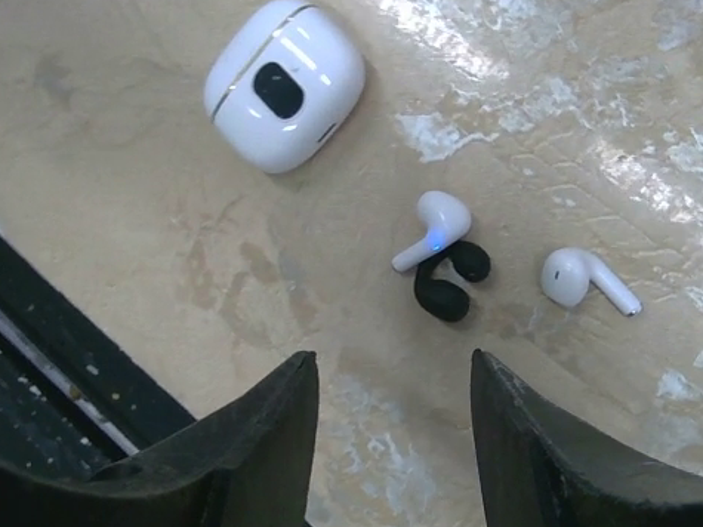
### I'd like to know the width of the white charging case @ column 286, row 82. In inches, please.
2.0 inches

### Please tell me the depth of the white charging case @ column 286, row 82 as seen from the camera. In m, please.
0.182 meters

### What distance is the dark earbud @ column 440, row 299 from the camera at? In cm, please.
19.0 centimeters

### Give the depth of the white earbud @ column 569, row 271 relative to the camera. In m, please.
0.176 meters

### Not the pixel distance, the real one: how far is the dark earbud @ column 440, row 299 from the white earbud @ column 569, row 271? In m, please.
0.041 meters

